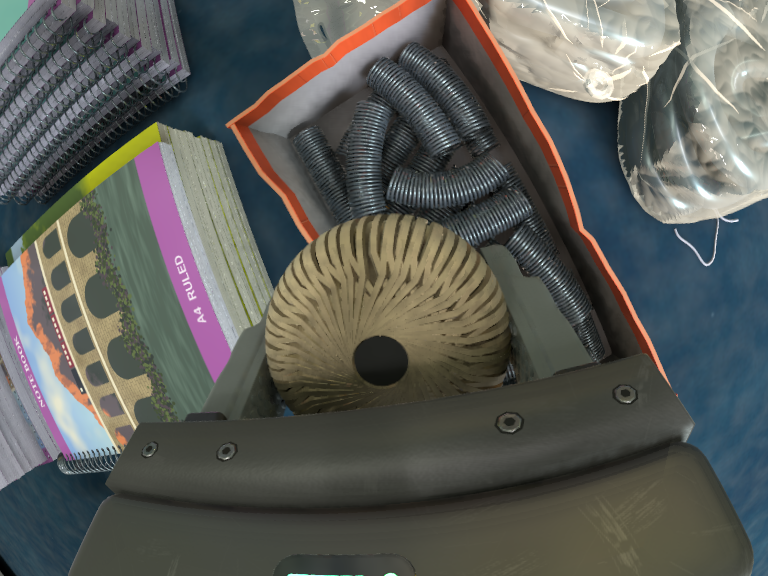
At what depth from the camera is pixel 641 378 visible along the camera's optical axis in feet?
0.180

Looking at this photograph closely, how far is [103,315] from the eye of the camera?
0.244m

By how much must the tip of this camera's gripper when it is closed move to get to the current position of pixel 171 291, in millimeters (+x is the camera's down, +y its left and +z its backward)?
(3, 148, -81)

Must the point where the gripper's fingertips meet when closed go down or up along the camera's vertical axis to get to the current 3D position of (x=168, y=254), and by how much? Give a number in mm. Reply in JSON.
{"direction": "up", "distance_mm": 22}

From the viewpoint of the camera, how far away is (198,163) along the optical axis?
0.920 ft

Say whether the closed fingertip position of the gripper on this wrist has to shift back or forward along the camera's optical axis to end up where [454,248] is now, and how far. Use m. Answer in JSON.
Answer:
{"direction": "back", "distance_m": 0.055}

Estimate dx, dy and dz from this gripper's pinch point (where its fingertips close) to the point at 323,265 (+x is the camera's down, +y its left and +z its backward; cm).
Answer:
(-0.5, 1.8, 5.8)

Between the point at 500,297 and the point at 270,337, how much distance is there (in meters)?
0.063

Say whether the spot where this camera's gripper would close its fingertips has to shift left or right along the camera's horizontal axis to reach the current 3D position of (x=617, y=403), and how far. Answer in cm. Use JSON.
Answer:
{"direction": "right", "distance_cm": 3.5}

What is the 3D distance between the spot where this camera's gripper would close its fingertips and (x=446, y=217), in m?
0.163

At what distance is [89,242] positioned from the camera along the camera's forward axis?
9.27 inches

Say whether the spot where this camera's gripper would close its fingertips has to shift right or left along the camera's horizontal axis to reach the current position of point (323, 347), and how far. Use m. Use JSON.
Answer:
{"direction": "left", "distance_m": 0.019}

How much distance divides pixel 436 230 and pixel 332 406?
0.182 feet

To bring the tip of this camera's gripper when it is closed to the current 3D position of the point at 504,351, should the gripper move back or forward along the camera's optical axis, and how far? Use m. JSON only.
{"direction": "back", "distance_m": 0.056}

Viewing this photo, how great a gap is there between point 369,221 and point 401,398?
1.99 inches

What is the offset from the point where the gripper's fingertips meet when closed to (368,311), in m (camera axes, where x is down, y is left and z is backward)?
(0.006, 0.007, 0.058)

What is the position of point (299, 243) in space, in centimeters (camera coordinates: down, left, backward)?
(-4.1, 7.7, -34.3)

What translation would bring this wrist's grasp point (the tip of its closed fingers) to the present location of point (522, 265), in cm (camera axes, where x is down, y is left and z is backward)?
(-1.7, -10.3, -12.8)

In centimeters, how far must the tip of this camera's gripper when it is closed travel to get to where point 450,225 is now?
15.7

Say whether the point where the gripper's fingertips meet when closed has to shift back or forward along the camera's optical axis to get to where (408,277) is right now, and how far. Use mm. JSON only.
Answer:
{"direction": "back", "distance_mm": 60}
